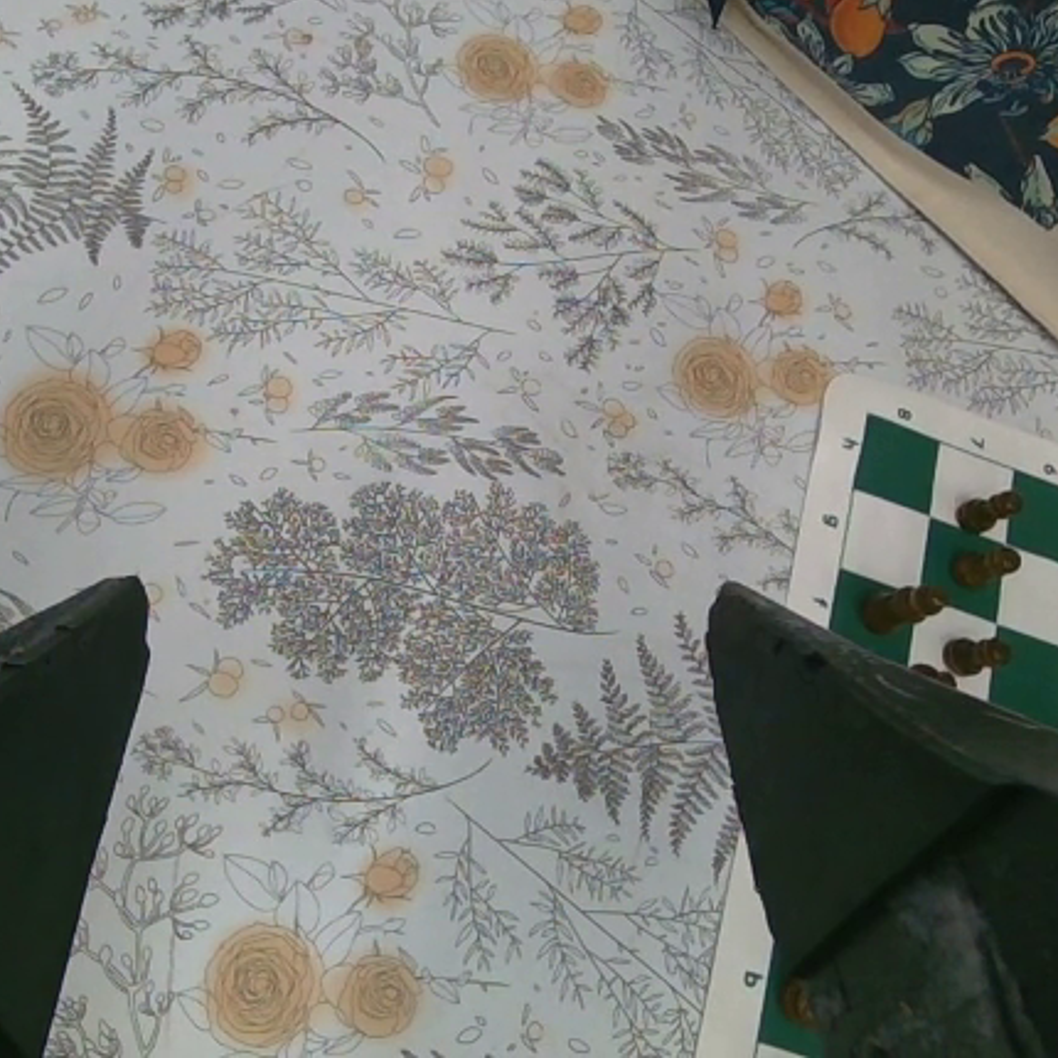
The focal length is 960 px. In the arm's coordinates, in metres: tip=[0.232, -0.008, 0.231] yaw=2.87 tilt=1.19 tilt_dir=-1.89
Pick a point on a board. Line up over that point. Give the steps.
Board: at (1022, 591)
Going straight down, the gripper lands at: (343, 713)
Gap right in the picture ≈ 0.293 m
Gap up in the picture ≈ 0.059 m
Picture right, in the arm's axes = (cos(yaw), sin(yaw)) = (cos(2.87), sin(2.87)) = (-0.963, 0.268)
Picture up, in the arm's axes = (-sin(yaw), cos(yaw)) = (-0.268, -0.963)
Move = gap right × picture right + gap up × picture up = 0.293 × (-0.963, 0.268) + 0.059 × (-0.268, -0.963) = (-0.298, 0.022) m
New position = tip + move = (0.232, -0.008) + (-0.298, 0.022) = (-0.066, 0.014) m
Length of the move = √((-0.298)² + 0.022²) = 0.299 m
Lined up already (within 0.02 m)? 0.299 ≥ 0.02, so no
